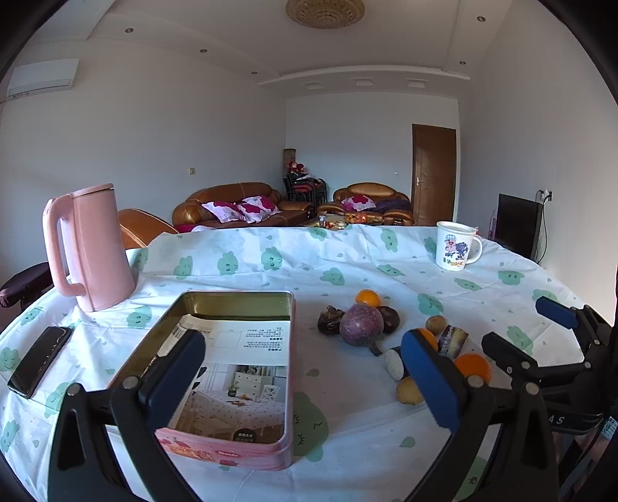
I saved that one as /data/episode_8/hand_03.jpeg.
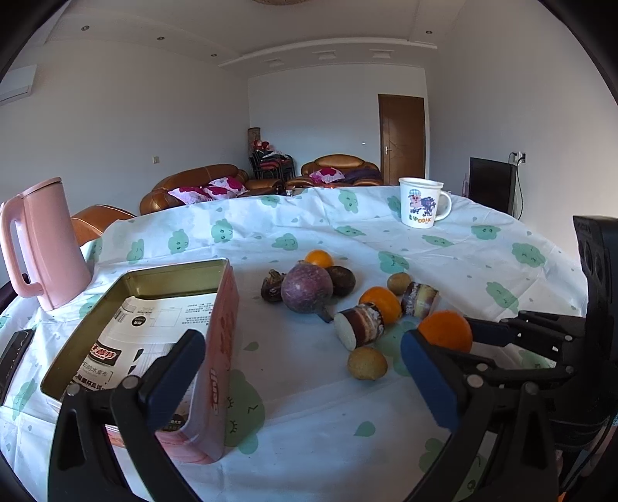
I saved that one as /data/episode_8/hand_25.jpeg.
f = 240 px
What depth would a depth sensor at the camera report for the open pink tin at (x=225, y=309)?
approximately 19 cm
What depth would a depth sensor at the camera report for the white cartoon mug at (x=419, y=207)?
approximately 43 cm
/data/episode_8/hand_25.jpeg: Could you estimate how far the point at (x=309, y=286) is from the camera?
approximately 21 cm
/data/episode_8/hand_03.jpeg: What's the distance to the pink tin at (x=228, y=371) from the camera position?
approximately 22 cm
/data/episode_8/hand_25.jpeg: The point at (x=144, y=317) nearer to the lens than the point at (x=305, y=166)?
yes
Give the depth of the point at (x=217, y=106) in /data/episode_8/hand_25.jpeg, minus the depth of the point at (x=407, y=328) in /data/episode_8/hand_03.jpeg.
291 cm
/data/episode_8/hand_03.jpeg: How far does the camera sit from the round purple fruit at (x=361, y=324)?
approximately 23 cm
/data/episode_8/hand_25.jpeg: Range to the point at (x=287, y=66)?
approximately 334 cm
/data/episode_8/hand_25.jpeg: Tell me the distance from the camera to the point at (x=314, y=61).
approximately 313 cm
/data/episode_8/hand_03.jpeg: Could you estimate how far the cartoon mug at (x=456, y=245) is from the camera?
approximately 43 cm
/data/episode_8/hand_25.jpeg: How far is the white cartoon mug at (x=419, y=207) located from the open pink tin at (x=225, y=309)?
approximately 42 cm
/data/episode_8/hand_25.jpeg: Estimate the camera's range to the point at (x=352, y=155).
approximately 399 cm
